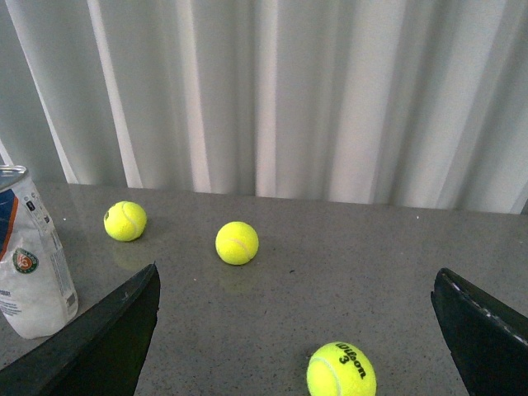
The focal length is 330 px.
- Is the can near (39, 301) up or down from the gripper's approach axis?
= Down.
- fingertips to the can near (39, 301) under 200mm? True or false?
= False.
